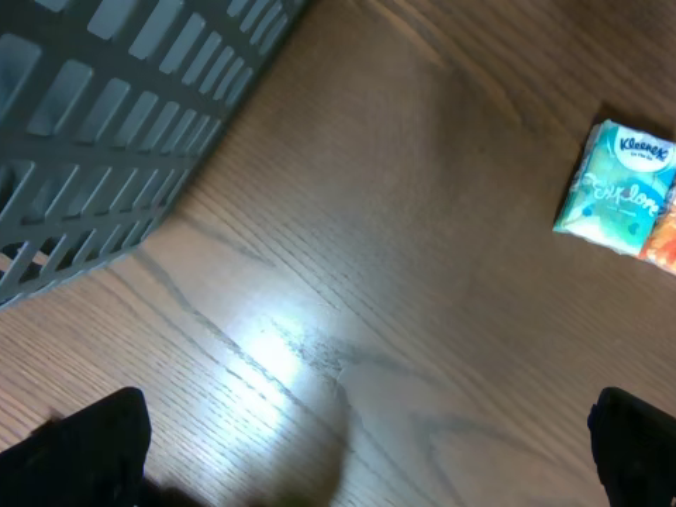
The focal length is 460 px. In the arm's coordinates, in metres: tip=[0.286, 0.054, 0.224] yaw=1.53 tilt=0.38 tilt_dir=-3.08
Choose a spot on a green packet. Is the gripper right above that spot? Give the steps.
Green packet: at (630, 164)
Spot straight below the gripper: (376, 276)
Error right in the picture ≈ 0.156 m
Error up in the picture ≈ 0.077 m
Picture right, in the arm's axes = (cos(yaw), sin(yaw)) = (cos(1.53), sin(1.53)) = (0.041, 0.999)
Picture up, in the arm's axes = (-sin(yaw), cos(yaw)) = (-0.999, 0.041)
Move = error right * picture right + error up * picture up = 0.156 * (0.041, 0.999) + 0.077 * (-0.999, 0.041) = (-0.071, 0.159) m
Goal = tip + move = (0.286, 0.054) + (-0.071, 0.159) = (0.215, 0.213) m
Distance to move = sqrt((-0.071)^2 + 0.159^2) = 0.174 m
Lined up (within 0.02 m)? 0.174 >= 0.02, so no
